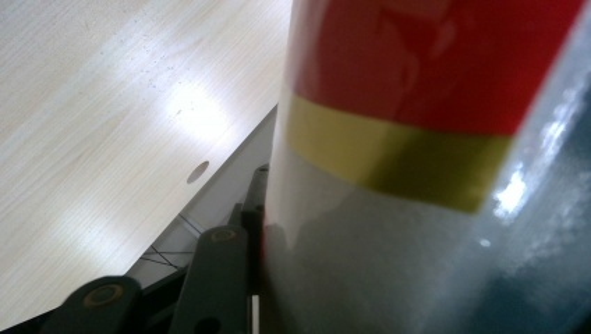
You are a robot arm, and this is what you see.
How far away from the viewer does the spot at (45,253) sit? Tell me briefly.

347 millimetres or so.

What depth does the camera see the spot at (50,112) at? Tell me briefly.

207 millimetres or so.

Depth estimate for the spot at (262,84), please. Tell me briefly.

496 millimetres or so.

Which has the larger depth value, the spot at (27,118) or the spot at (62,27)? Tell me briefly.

The spot at (27,118) is farther.

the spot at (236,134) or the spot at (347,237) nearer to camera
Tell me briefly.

The spot at (347,237), I think.

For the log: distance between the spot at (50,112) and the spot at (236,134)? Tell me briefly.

I get 374 millimetres.

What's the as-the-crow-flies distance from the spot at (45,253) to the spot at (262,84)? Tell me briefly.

roughly 366 millimetres

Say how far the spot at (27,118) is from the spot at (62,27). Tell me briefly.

They're about 69 millimetres apart.

